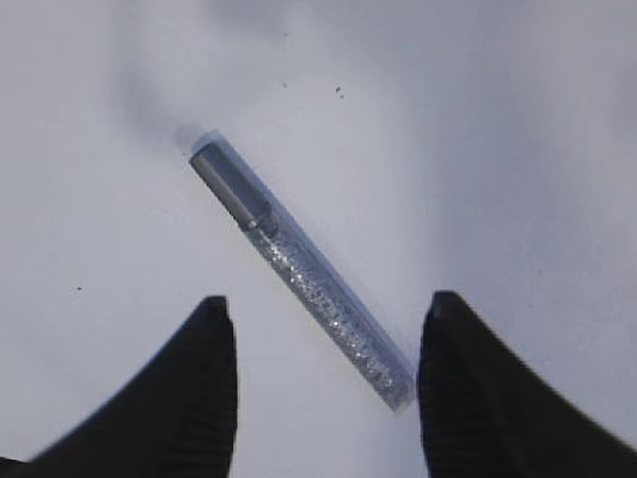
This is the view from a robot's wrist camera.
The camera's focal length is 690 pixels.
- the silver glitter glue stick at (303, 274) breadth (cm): 2
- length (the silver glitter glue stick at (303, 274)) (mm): 138
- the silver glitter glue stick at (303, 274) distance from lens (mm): 252
